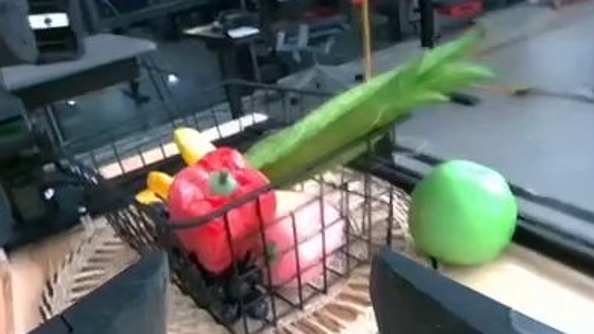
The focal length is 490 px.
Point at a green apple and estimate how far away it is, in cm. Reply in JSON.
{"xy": [461, 210], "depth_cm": 37.0}
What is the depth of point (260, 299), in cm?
37.9
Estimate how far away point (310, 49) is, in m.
3.569
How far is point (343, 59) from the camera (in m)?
3.699
